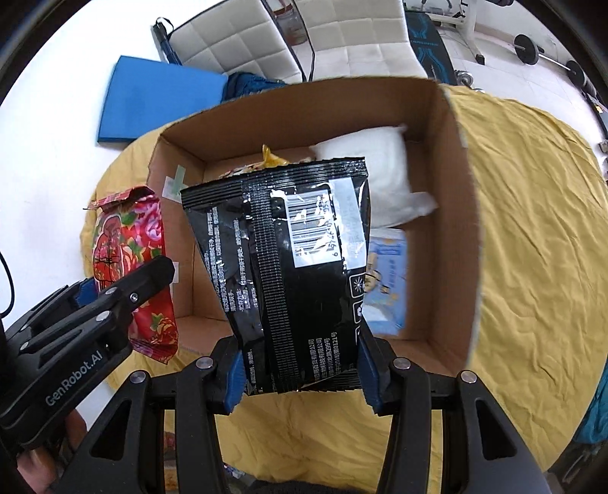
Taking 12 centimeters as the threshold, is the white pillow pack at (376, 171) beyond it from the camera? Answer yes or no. yes
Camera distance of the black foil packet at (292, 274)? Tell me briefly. About 9.0 centimeters from the camera.
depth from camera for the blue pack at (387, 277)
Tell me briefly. The depth is 22.1 centimeters.
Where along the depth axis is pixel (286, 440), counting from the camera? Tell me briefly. About 27.6 centimeters.
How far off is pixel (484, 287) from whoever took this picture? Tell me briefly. 21.9 centimeters.
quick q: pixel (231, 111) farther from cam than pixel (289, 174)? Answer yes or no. yes
